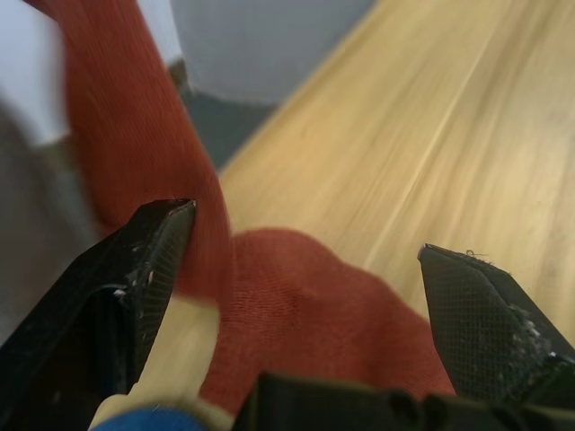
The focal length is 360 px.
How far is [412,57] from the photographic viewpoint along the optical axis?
319 mm

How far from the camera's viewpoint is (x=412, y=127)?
0.901 ft

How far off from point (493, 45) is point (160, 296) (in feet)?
1.18

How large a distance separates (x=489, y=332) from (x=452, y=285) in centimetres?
1.8

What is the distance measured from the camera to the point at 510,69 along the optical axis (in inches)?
11.58

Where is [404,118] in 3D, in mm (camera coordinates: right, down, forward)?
(92, -77, 281)

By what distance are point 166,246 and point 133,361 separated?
23 mm

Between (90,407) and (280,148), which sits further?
(280,148)

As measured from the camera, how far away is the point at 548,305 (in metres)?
0.19

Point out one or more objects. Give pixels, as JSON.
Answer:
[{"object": "rust-red sock", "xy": [296, 315]}]

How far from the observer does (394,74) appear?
310 mm

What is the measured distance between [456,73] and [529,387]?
0.983ft

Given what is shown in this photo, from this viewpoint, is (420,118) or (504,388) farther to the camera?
(420,118)

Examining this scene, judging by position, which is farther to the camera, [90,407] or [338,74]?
[338,74]

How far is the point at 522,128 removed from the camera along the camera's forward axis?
0.851ft

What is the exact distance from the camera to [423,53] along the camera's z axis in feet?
1.05

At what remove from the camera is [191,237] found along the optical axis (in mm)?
108

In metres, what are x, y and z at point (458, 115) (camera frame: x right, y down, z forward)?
(0.132, -0.079, 0.275)
